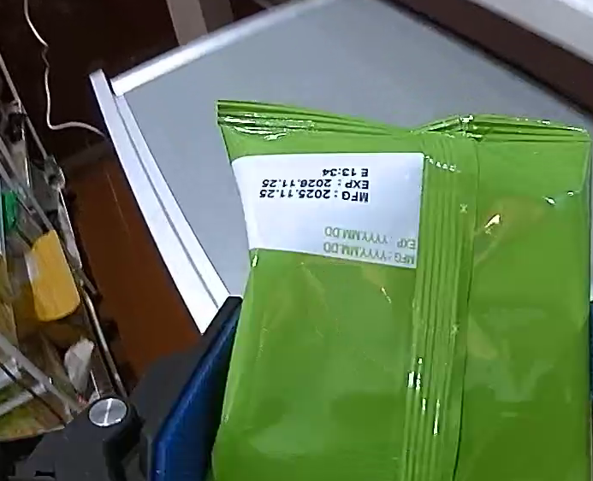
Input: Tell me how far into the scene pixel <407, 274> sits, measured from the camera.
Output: 9.8 cm or so.
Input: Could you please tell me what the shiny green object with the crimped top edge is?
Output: It is a sealed green packet with a white printed date label area.
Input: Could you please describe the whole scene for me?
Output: A shiny green packet with a white patch of upside-down printed dates fills much of the right side, with a black and blue gripper part beside it at the bottom. Behind it is a flat gray surface with a pale raised edge. On the left there is a brown area, a thin white cable and a cluttered rack holding various items, including something yellow.
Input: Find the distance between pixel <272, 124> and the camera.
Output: 11.7 cm, roughly.
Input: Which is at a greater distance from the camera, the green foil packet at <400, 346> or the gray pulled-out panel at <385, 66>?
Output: The farther one is the gray pulled-out panel.
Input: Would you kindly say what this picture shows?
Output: The picture shows a green sealed packet close to the camera beside a black and blue gripper part, with a gray surface and a cluttered rack behind.
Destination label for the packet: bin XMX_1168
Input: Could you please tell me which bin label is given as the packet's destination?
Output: The packet's destination is bin XMX_1168.
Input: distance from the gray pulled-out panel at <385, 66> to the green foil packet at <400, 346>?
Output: Straight line: 48.9 cm.
